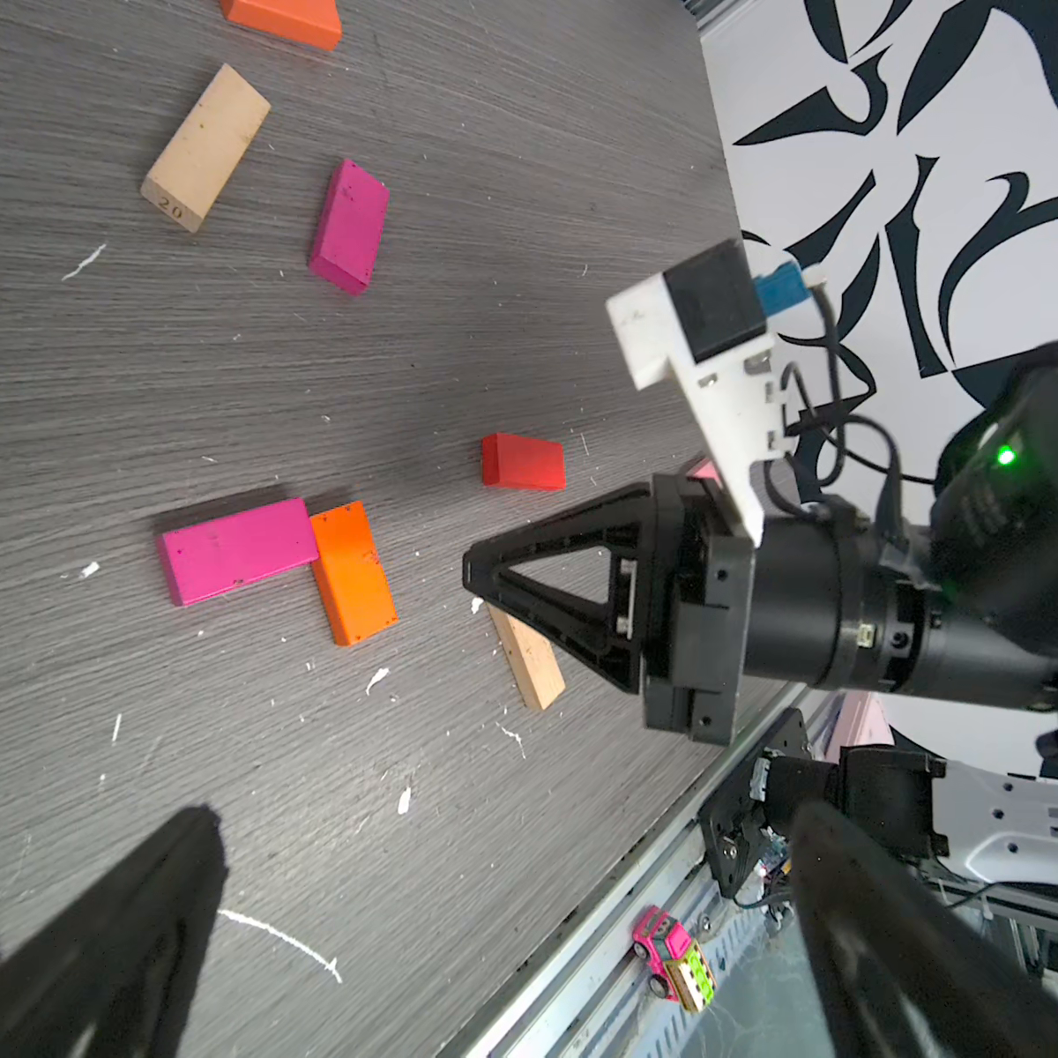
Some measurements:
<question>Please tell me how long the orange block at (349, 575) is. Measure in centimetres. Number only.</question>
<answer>5.9</answer>
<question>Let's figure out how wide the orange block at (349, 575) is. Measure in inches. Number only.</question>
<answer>1.2</answer>
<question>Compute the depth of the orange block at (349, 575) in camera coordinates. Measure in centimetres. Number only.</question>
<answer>28.0</answer>
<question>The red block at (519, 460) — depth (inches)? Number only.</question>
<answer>14.6</answer>
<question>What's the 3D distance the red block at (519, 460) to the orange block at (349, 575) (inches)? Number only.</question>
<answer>5.4</answer>
